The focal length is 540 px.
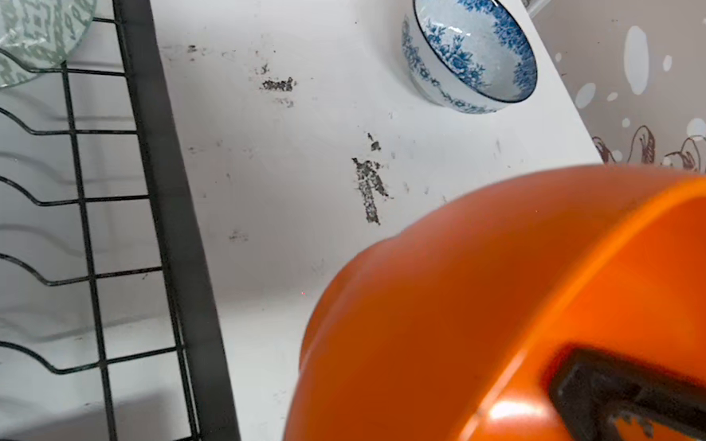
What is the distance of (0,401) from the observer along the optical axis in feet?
0.719

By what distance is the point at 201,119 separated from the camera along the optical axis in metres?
0.324

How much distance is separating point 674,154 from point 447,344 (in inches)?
22.98

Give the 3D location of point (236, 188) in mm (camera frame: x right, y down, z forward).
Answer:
(-71, -19, 318)

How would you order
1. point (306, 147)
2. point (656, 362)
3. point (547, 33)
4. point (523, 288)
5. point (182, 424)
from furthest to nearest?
point (547, 33), point (306, 147), point (182, 424), point (656, 362), point (523, 288)

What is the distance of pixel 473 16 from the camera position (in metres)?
0.456

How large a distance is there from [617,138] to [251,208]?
45.6cm

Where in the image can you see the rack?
[177,163]

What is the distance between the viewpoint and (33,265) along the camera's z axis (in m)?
0.242

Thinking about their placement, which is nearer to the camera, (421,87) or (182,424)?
(182,424)

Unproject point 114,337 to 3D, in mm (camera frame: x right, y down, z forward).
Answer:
(-114, 51, 250)

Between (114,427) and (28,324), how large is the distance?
5.8 centimetres

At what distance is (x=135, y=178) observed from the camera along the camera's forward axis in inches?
11.23

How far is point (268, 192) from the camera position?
0.329 meters

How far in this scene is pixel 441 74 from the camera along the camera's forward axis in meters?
0.382

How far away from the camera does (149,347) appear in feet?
0.845

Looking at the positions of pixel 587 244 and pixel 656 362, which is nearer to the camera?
pixel 587 244

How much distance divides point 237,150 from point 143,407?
0.147m
